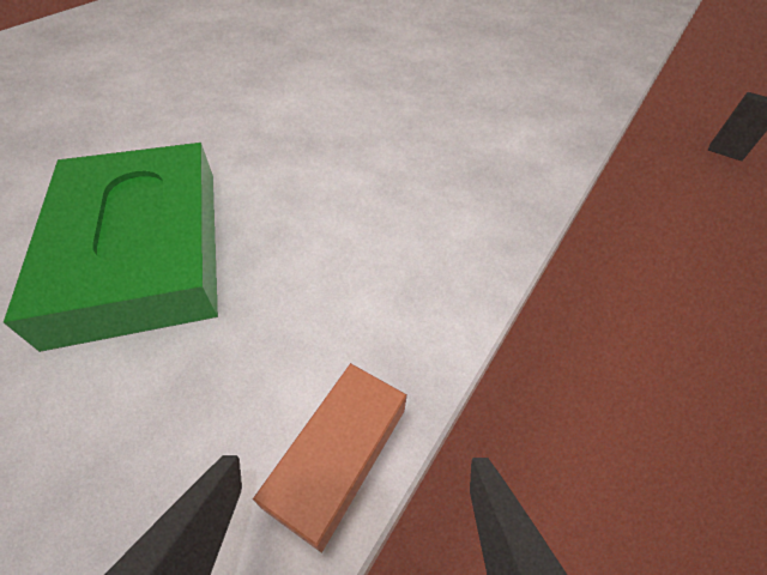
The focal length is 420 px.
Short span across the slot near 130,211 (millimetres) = 33
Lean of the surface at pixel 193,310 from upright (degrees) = 0
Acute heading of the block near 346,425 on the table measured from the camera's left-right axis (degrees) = 59
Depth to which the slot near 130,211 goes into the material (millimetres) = 4
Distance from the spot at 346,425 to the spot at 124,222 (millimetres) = 175
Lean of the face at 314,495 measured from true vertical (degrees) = 90
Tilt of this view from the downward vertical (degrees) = 38
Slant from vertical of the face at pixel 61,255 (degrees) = 90
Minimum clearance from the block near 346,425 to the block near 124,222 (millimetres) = 83
